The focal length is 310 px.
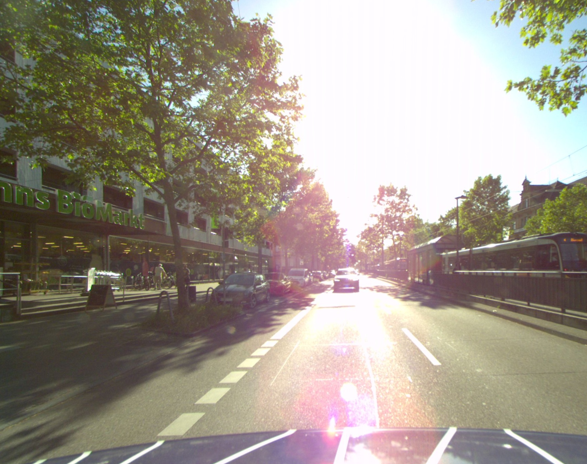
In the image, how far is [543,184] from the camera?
2365 inches

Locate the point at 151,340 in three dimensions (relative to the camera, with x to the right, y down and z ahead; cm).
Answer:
(-330, 263, 796)

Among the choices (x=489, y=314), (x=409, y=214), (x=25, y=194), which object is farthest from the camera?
(x=409, y=214)

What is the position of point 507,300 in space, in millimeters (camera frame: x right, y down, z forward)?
(6681, 2060, 8503)

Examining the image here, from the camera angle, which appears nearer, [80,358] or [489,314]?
[80,358]

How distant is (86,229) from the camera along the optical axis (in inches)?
653

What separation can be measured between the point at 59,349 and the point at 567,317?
442 inches

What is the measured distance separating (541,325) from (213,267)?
30.1 metres

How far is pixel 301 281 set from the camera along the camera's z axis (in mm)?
28504

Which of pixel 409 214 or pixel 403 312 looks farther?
pixel 409 214

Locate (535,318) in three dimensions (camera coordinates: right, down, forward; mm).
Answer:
(6194, 2150, 6797)

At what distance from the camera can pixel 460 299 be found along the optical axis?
12.1 metres

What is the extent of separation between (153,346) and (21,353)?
7.96 feet

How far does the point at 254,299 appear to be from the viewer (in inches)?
528

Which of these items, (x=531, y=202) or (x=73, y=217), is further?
(x=531, y=202)

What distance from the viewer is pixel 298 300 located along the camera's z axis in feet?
55.6

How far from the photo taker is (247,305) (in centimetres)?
1284

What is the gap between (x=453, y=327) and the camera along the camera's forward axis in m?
7.66

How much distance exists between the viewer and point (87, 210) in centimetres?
1405

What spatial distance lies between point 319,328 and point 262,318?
10.0 feet

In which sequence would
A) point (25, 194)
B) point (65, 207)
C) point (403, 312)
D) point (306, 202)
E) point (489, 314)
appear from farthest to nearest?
point (306, 202), point (65, 207), point (25, 194), point (403, 312), point (489, 314)

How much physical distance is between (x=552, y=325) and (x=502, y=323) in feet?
4.90

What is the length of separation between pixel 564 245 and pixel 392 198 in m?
20.9
